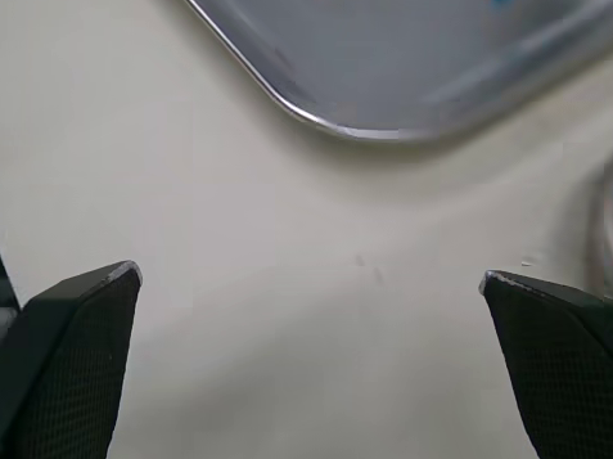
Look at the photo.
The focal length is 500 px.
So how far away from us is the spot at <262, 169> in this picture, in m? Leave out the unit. 0.183
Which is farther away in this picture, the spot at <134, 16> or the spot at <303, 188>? spot at <134, 16>
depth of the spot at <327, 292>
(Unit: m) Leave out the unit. 0.158
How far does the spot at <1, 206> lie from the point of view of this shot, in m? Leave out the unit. 0.180
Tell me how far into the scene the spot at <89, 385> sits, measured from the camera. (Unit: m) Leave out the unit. 0.071
